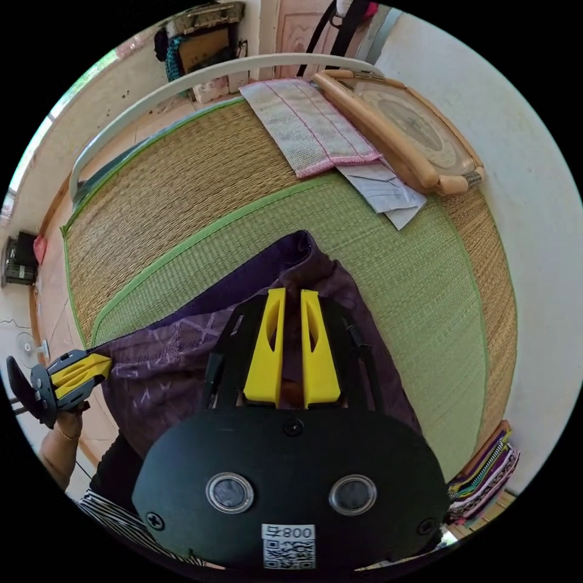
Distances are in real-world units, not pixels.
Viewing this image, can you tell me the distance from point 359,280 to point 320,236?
7.6 centimetres

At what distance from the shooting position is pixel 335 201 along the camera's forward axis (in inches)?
8.23

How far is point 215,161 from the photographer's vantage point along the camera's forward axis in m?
0.20

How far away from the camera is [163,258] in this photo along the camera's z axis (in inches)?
7.40

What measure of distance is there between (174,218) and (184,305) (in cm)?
12.8

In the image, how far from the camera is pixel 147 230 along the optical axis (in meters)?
0.19

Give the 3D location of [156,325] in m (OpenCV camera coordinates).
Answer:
(-0.173, 0.036, 0.177)

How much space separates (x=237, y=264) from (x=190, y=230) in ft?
0.28

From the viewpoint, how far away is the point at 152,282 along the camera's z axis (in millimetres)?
187

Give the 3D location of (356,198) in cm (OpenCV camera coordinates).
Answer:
(9.7, -14.4, 21.1)

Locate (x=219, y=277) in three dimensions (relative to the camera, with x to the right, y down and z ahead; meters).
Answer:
(-0.086, -0.025, 0.195)

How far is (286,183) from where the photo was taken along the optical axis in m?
0.21

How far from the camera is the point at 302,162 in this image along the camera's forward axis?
195mm

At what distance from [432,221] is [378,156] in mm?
146

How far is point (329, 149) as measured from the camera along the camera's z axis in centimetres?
18.8

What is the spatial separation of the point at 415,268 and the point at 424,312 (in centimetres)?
7.0

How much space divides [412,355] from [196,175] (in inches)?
16.97

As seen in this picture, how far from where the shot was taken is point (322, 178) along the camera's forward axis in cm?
20.7
